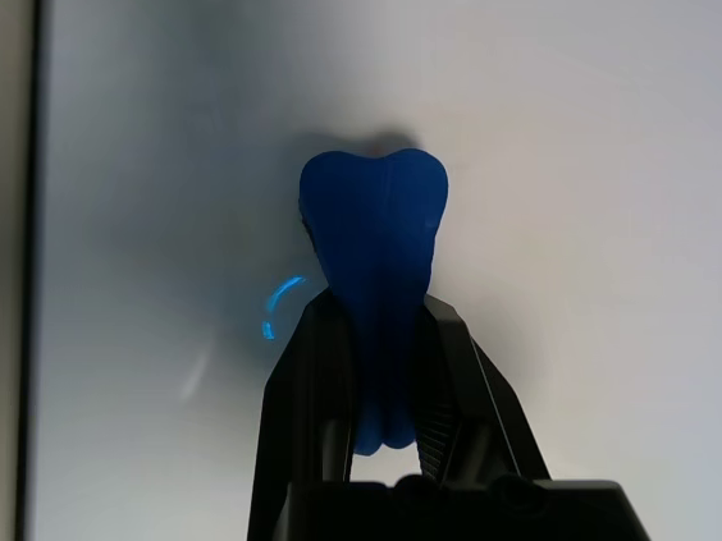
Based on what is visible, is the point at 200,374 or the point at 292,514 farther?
the point at 200,374

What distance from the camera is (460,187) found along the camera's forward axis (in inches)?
6.28

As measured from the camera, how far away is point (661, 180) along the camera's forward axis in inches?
6.67

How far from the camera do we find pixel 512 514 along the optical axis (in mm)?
64

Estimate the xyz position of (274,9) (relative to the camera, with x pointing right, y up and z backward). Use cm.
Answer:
(-2.5, 7.5, -14.5)

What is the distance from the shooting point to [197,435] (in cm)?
16.0

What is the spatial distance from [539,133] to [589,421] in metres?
0.103

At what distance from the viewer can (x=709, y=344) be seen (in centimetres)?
18.2

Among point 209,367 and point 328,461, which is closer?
point 328,461

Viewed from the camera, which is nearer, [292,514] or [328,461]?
[292,514]

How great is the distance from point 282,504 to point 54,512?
12.4 centimetres

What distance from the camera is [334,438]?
0.093 metres

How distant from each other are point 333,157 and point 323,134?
0.026 metres

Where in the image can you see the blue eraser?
[374, 243]

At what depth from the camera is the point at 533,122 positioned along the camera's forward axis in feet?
0.525

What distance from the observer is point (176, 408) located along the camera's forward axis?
0.519 ft

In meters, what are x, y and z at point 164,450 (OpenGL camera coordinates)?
(-0.063, -0.057, -0.160)

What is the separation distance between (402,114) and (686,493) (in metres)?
0.179
